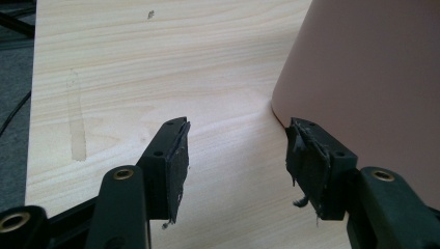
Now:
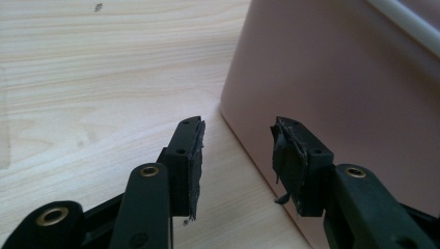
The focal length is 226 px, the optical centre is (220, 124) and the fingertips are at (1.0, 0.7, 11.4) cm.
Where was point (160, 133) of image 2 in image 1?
[214, 130]
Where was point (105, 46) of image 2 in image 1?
[159, 49]
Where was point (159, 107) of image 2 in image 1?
[211, 105]
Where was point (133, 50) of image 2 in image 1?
[184, 52]
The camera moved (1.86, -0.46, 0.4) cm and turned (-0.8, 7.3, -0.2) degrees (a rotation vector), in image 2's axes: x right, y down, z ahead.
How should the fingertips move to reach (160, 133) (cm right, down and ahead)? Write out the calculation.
In image 1: (214, 130)
Lens distortion: small
Without the rotation = (214, 130) rotated by (0.8, -7.3, 0.2) degrees = (185, 127)
Shift in x = 185 − 160 = 25 px
Pixels from centre = 185 − 220 = -35 px
Depth = (focal length × move right − pixels from centre × move ahead) / shift = (226 × 1.86 − (-35) × 0.4) / 25 = (420.36 − (-14)) / 25 = 434.36 / 25 = 17.4 cm
Right of the camera = (x − centre x) × depth / focal length = (160 − 220) × 17.4 / 226 = -4.6 cm
Down from the camera = (y − centre y) × depth / focal length = (133 − 124) × 17.4 / 226 = 0.7 cm
Offset = (right, down, depth) − fingertips = (-4.6, 0.7, 17.4) − (1.0, 0.7, 11.4) = (-5.6, 0.0, 6.0) cm
Between the fingers? no
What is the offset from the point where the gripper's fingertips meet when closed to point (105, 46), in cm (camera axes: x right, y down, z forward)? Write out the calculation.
In image 1: (159, 49)
Lens distortion: small
Without the rotation = (159, 49) rotated by (0.8, -7.3, 0.2) degrees = (127, 42)
Shift in x = 127 − 105 = 22 px
Pixels from centre = 127 − 220 = -93 px
Depth = (focal length × move right − pixels from centre × move ahead) / shift = (226 × 1.86 − (-93) × 0.4) / 22 = (420.36 − (-37.2)) / 22 = 457.56 / 22 = 20.8 cm
Right of the camera ≈ -10.7 cm
Down from the camera ≈ -7.3 cm
Offset = (right, down, depth) − fingertips = (-10.7, -7.3, 20.8) − (1.0, 0.7, 11.4) = (-11.7, -8.0, 9.4) cm
Between the fingers? no
